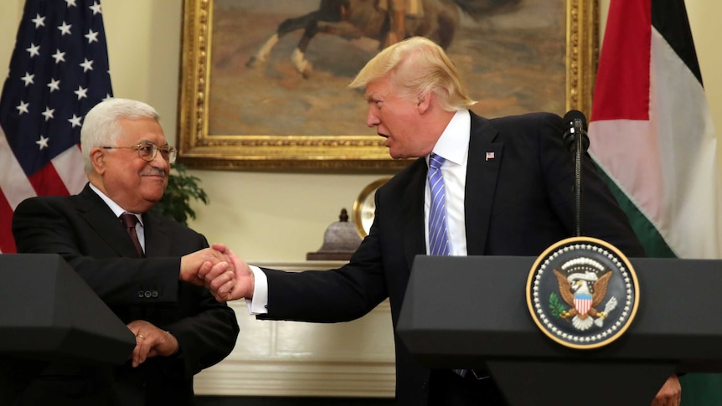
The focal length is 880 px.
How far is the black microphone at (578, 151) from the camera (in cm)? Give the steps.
Opposite edges: (566, 113), (580, 235)
Actual span across the line of sight: about 29.7 cm
Apparent span = sqrt((580 - 566)^2 + (235 - 113)^2) = 123 px
Distance = focal length * actual span / apparent span = 880 * 29.7 / 123 = 212.5 cm
